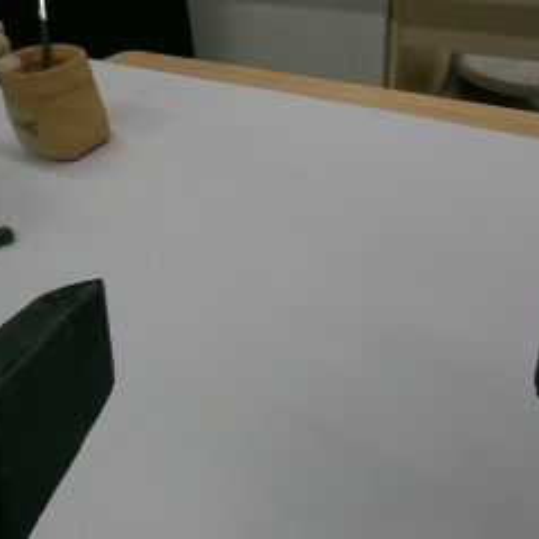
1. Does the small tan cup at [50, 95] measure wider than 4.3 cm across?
yes
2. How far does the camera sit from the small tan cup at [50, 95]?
386 mm
